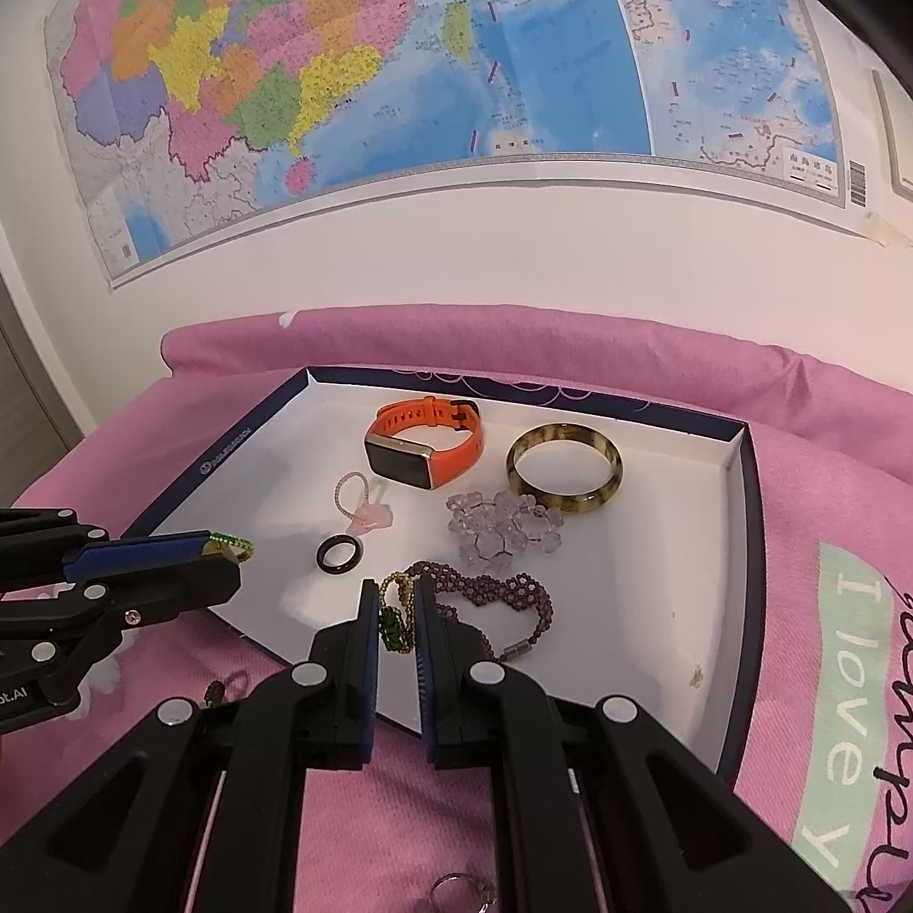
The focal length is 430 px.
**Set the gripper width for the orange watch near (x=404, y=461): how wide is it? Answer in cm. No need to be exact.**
6 cm

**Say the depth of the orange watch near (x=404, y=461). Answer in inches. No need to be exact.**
9 in

